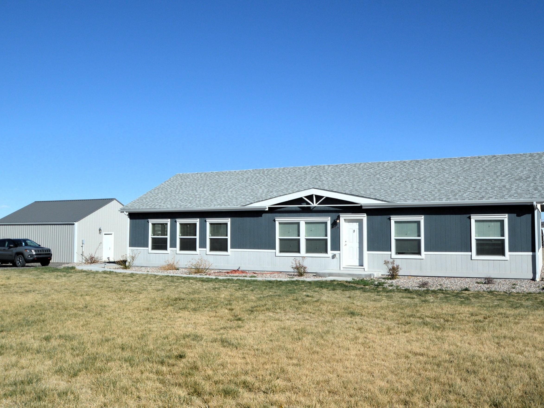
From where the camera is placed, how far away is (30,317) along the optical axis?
1084 cm

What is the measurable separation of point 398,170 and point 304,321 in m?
14.7

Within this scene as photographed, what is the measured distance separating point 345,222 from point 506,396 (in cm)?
1500

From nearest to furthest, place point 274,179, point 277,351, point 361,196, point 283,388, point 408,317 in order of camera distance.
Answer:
1. point 283,388
2. point 277,351
3. point 408,317
4. point 361,196
5. point 274,179

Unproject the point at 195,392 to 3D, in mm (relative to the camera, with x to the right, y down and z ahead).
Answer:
(-903, 2220, 5759)

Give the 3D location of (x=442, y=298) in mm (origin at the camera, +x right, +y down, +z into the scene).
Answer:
(4628, 2572, 13073)

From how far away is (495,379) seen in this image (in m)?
5.95

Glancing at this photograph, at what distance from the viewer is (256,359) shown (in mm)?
7037

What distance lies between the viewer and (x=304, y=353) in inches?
289

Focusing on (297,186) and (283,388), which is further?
(297,186)

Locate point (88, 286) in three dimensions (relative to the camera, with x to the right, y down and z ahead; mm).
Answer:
(-6164, 2774, 16548)

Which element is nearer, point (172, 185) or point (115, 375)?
point (115, 375)

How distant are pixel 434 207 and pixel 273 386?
576 inches

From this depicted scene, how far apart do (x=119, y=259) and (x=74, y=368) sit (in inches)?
1190

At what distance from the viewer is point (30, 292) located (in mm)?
15034

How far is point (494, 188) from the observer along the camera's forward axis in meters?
18.8

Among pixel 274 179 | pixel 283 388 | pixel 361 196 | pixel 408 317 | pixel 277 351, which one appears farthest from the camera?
pixel 274 179

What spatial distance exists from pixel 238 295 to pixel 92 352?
643cm

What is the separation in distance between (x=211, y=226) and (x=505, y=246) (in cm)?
1265

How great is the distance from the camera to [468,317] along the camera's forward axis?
10.0 meters

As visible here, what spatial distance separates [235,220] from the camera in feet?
73.4

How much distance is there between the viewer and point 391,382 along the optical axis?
593 centimetres

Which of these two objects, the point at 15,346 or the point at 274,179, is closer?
the point at 15,346
